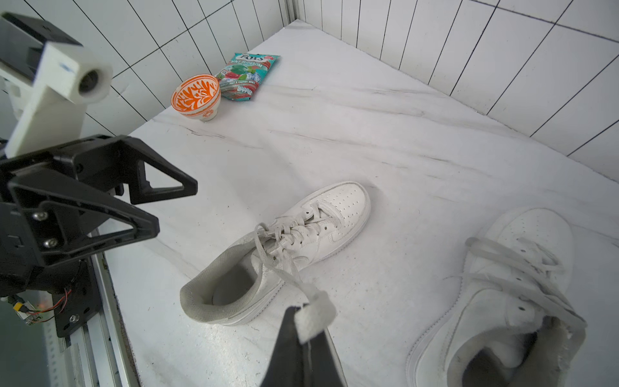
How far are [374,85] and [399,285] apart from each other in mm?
390

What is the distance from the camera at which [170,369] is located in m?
0.312

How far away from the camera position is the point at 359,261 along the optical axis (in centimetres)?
33.1

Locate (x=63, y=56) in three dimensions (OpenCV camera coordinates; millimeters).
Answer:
(-141, -76, 128)

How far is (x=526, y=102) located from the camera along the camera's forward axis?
36.7cm

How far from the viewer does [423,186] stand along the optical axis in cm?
36.5

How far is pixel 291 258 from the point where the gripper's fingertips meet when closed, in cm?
16.5

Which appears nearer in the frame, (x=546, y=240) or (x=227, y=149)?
(x=546, y=240)

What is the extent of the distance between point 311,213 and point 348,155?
0.167m

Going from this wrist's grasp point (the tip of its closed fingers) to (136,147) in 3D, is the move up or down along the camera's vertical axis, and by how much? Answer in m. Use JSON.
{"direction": "up", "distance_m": 0.086}

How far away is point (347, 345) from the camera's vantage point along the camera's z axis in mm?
288

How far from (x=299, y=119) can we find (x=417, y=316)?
393 mm

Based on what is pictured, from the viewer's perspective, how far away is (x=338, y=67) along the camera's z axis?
530mm

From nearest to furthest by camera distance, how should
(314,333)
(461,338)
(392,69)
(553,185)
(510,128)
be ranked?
(314,333)
(461,338)
(553,185)
(510,128)
(392,69)

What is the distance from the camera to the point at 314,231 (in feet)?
0.910

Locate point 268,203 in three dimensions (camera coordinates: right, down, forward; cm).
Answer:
(-5.9, 1.8, 40.0)

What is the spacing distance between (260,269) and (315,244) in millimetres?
75

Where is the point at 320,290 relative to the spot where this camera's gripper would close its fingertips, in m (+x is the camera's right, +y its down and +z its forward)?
(0.029, 0.083, 0.225)

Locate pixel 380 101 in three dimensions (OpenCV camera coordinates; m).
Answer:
(0.171, -0.183, 0.461)

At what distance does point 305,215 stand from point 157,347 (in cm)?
29.3

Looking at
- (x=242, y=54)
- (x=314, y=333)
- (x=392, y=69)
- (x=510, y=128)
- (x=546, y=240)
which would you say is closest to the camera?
(x=314, y=333)

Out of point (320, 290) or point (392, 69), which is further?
point (392, 69)

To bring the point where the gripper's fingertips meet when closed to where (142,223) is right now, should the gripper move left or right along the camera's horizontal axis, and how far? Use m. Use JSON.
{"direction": "left", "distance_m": 0.115}

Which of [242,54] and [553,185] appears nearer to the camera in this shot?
[553,185]

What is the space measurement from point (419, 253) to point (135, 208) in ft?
1.137

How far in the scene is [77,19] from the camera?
421 millimetres

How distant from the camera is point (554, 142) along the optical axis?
0.365 metres
